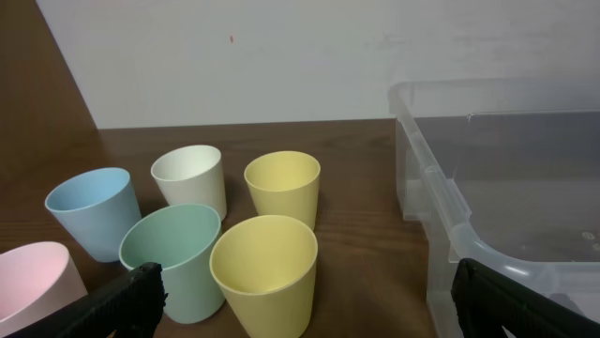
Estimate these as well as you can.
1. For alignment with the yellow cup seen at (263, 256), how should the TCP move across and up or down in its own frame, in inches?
left 1.2 and down 4.2
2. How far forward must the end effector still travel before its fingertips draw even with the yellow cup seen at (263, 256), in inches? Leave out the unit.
5.0
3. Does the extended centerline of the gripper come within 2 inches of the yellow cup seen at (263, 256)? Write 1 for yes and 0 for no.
0
